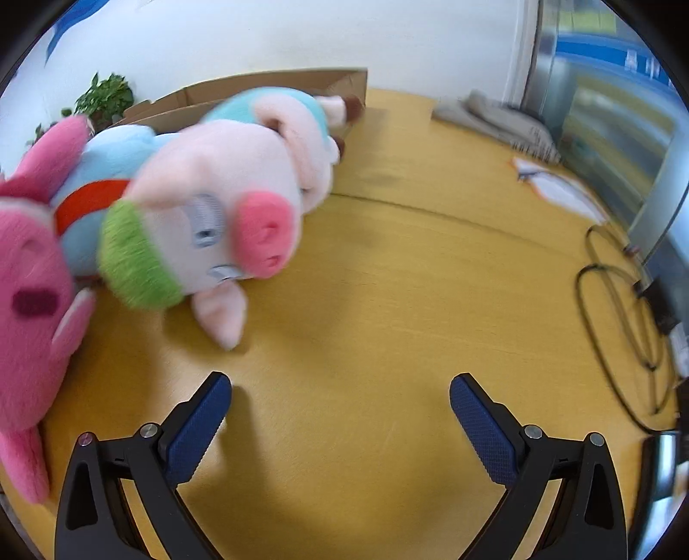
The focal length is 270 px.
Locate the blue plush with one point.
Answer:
(112, 159)

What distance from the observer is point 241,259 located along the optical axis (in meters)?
0.11

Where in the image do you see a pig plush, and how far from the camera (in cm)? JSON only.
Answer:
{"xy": [232, 202], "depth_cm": 9.6}

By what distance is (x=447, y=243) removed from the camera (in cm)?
18.0

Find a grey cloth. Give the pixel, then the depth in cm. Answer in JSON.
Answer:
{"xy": [495, 120], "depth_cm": 39.0}

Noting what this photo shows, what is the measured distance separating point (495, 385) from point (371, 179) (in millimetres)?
202

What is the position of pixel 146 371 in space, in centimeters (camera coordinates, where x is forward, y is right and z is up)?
(11.7, -11.0, -4.3)

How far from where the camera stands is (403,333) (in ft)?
0.45

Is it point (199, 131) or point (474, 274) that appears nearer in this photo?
point (199, 131)

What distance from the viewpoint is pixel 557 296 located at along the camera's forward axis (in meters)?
0.15

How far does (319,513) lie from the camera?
0.272 feet

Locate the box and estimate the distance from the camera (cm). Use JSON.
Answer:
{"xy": [267, 82], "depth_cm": 40.6}

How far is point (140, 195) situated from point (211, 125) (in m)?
0.05

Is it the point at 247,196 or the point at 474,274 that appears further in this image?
the point at 474,274

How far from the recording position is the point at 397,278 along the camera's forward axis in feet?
0.52

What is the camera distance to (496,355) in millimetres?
127

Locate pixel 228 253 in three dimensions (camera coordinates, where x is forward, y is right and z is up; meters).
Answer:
(0.107, -0.049, 0.019)

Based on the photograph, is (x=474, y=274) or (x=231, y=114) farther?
(x=474, y=274)

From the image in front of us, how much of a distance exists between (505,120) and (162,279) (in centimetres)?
65.5

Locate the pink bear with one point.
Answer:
(30, 284)

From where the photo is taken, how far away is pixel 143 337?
13.0 centimetres

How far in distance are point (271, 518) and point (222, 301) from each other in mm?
110
